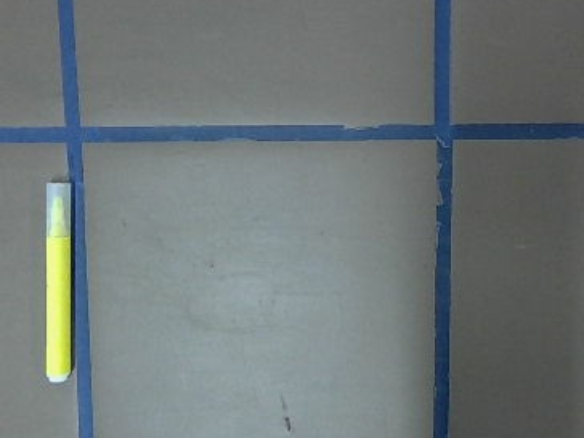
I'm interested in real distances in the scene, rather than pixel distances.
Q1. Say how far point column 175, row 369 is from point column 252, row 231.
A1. 109 mm.

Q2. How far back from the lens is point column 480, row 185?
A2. 470 mm.

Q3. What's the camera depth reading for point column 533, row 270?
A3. 472 mm.

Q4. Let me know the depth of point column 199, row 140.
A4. 489 mm.

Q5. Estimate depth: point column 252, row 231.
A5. 491 mm.

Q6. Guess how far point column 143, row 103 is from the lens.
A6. 490 mm.

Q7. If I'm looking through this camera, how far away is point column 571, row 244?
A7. 467 mm.

